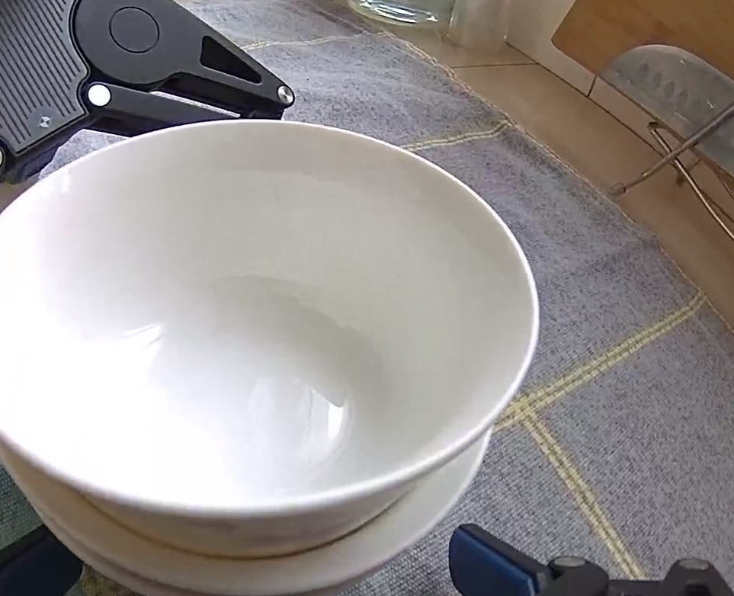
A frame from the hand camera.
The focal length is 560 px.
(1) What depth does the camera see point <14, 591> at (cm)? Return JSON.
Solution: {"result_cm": 8.1}
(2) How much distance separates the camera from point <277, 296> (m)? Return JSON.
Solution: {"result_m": 0.142}
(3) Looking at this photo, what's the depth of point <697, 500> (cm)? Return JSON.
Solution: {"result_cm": 19.2}
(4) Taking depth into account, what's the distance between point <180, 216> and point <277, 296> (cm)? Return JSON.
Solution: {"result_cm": 3.1}
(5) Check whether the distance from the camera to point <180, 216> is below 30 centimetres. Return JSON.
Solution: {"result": true}
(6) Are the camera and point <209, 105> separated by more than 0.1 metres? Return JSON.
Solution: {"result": true}
